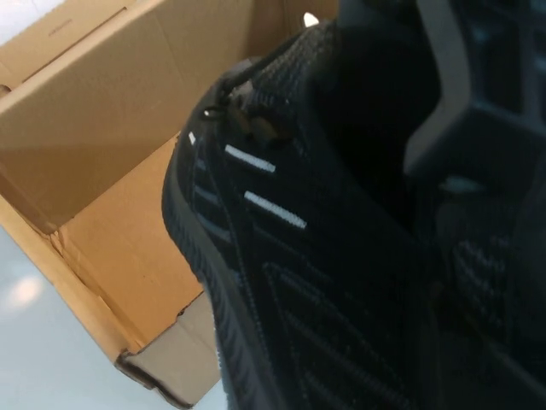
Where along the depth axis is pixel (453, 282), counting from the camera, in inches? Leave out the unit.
4.1

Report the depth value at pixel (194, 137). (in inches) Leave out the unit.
6.9

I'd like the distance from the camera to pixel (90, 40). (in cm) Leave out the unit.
40.6

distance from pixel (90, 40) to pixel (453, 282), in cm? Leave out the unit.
38.0

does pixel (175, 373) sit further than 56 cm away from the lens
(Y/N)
N

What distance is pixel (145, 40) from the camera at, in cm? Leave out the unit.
41.8

